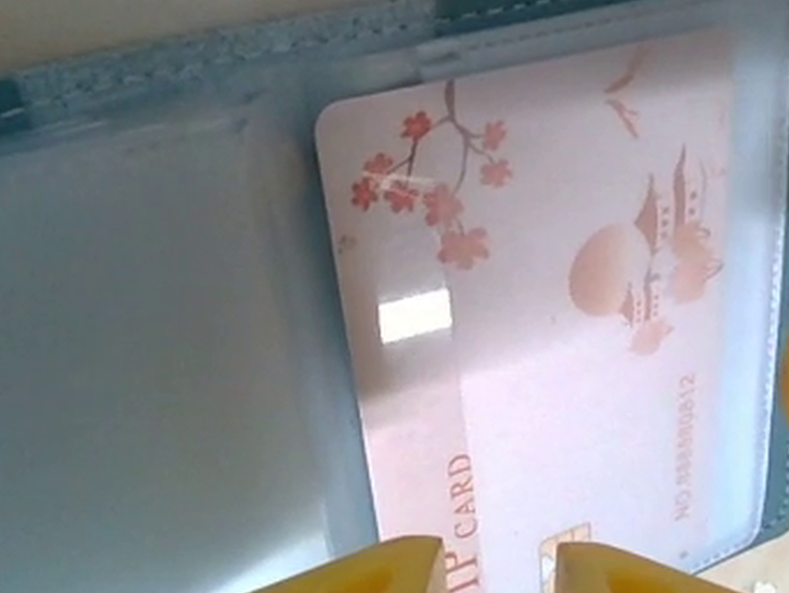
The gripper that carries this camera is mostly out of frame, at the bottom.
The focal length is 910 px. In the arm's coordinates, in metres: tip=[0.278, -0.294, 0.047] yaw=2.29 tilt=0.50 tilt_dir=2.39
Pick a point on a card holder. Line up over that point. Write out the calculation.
Card holder: at (65, 411)
Spot straight below the gripper: (390, 432)
Gap right in the image ≈ -0.037 m
Gap up in the image ≈ 0.014 m
Image right, in the arm's axes = (cos(yaw), sin(yaw)) = (cos(2.29), sin(2.29)) = (-0.659, 0.752)
Image up, in the arm's axes = (-sin(yaw), cos(yaw)) = (-0.752, -0.659)
Move = gap right × image right + gap up × image up = -0.037 × (-0.659, 0.752) + 0.014 × (-0.752, -0.659) = (0.014, -0.037) m
Goal = tip + move = (0.278, -0.294) + (0.014, -0.037) = (0.292, -0.331) m
Distance to move = √(0.014² + (-0.037)²) = 0.040 m
Already lined up (within 0.02 m)? 0.040 ≥ 0.02, so no
